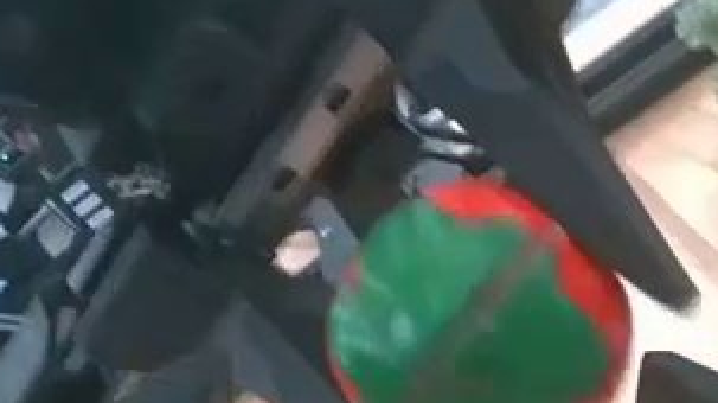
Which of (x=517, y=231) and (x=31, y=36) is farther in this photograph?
(x=31, y=36)

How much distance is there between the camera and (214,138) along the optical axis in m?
0.154

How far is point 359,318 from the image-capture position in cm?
10.9

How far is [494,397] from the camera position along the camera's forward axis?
3.95 inches

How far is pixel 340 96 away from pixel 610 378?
8.1 cm

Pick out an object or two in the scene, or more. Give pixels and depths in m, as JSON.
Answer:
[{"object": "strawberry", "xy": [479, 328], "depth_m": 0.099}]

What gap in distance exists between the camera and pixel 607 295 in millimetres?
104

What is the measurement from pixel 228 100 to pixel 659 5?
0.538 metres

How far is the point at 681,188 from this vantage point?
41.9 centimetres

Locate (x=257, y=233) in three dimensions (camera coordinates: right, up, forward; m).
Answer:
(-0.021, -0.007, 0.160)

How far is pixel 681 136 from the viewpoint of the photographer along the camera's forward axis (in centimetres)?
45.9

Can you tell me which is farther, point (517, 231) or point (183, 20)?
point (183, 20)

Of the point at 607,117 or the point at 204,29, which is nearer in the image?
the point at 204,29

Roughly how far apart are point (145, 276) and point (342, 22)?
0.061m

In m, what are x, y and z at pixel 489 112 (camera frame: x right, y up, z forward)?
(0.021, 0.014, 0.122)

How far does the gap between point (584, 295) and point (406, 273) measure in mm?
24

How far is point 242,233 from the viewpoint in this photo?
0.157 meters

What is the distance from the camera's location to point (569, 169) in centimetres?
11.3
